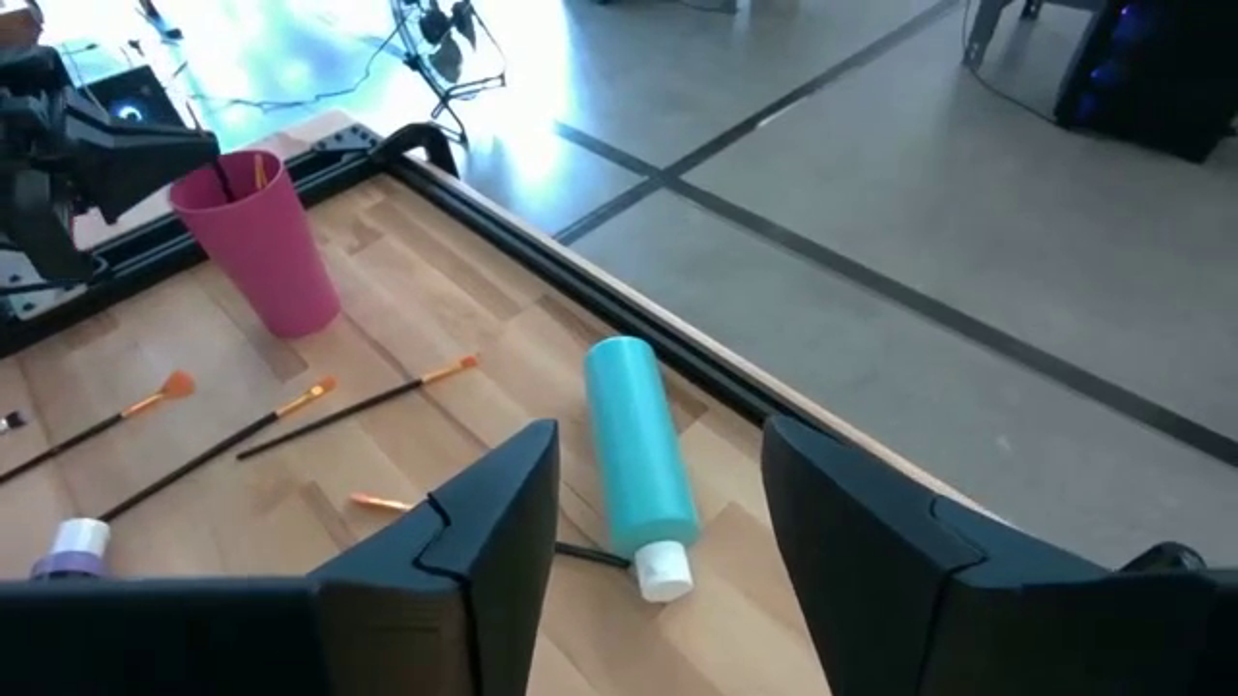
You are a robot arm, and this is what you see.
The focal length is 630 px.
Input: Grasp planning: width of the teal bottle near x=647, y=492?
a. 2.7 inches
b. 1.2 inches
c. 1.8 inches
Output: c.
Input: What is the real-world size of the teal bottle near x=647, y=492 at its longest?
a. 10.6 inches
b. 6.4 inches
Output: b.
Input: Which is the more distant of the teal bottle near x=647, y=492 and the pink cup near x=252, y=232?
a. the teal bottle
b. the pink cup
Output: b.
